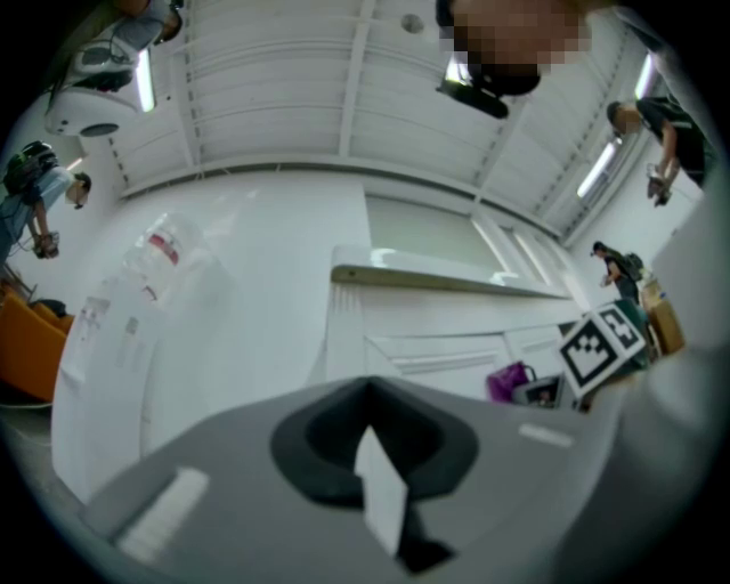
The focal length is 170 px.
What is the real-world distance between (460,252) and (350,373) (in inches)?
67.79

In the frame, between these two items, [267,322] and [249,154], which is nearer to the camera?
[267,322]

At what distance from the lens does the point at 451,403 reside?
0.230 feet

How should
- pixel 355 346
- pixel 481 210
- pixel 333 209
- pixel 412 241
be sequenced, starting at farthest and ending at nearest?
1. pixel 481 210
2. pixel 412 241
3. pixel 333 209
4. pixel 355 346

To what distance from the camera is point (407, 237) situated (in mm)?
1499

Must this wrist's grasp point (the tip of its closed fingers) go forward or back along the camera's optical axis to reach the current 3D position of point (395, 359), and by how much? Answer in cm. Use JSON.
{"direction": "forward", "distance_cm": 11.2}

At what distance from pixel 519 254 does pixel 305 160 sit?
8.528ft

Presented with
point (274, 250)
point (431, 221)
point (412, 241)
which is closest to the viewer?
point (274, 250)

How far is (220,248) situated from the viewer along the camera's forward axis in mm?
864

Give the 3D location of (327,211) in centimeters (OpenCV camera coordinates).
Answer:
(-29.9, -62.7, 123.9)

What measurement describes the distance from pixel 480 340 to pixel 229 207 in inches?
69.00

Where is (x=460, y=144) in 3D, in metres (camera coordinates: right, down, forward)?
(1.151, -1.829, 1.565)

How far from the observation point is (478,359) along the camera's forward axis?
0.25 metres

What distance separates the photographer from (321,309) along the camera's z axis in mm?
779

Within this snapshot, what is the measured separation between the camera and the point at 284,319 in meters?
0.72

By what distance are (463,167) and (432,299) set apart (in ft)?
8.38

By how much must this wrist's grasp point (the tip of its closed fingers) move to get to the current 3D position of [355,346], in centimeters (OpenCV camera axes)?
(-2.3, 1.8, 11.2)

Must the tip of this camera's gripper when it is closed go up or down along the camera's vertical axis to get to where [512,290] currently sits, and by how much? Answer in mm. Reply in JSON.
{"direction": "up", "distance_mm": 59}

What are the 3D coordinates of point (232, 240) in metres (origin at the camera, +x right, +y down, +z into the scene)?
(-0.863, -0.338, 0.915)

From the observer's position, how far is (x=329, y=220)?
3.859ft

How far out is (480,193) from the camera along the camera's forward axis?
6.360ft

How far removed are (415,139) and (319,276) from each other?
199.0 centimetres

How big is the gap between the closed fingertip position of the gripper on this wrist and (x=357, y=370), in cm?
10.7

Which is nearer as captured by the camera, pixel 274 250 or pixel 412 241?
pixel 274 250

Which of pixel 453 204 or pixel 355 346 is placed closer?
pixel 355 346

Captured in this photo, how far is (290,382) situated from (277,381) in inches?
1.95

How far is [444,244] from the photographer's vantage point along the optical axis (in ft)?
5.14
